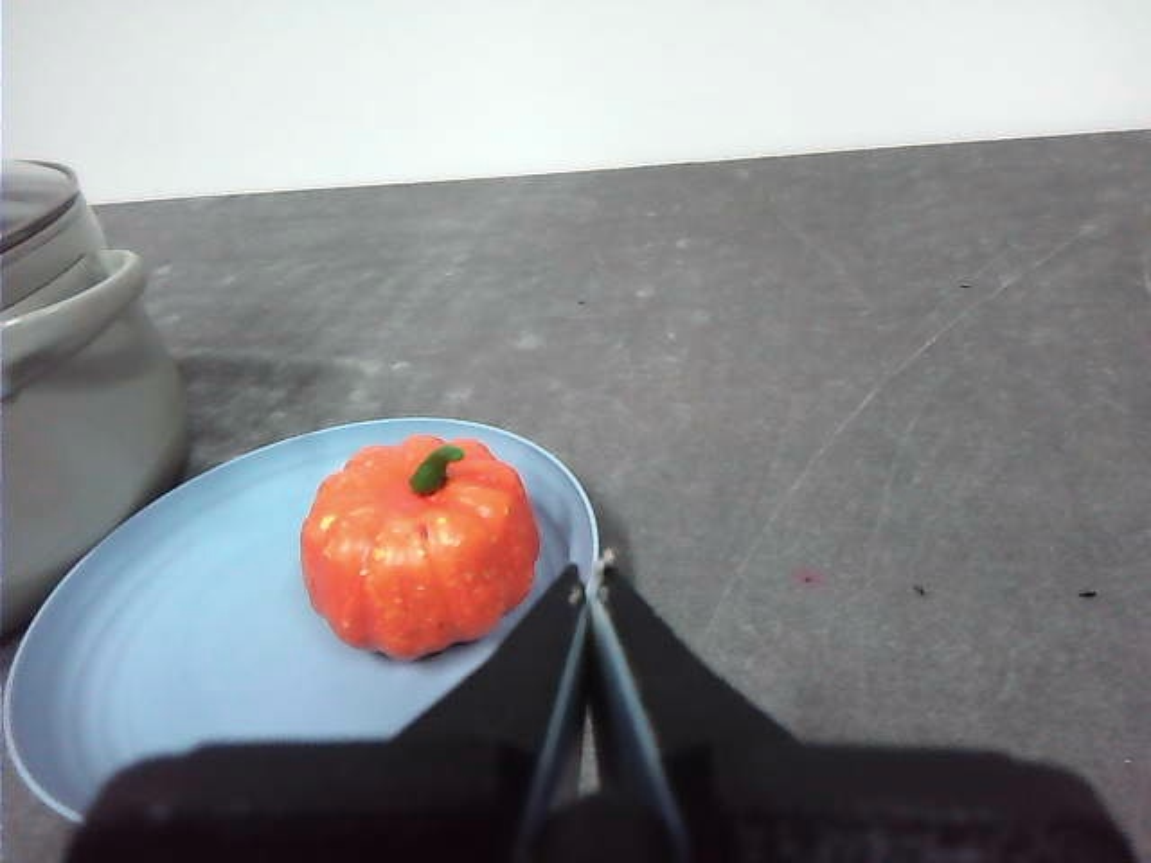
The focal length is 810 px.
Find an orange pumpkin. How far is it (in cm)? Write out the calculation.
Position in the image: (421, 534)
Opposite edges: (304, 579), (530, 509)
Span in pixels = √((530 - 304)² + (579 - 509)²) = 237 px
Real span ≈ 7.9 cm
Depth = focal length × real span / span in pixels = 810 × 7.9 / 237 = 27.0 cm
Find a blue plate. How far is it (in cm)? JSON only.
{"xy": [182, 637], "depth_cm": 30.5}
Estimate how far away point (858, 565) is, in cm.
30.1
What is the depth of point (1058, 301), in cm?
44.4
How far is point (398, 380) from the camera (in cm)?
46.4
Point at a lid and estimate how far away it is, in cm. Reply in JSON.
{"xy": [45, 180], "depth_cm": 35.7}
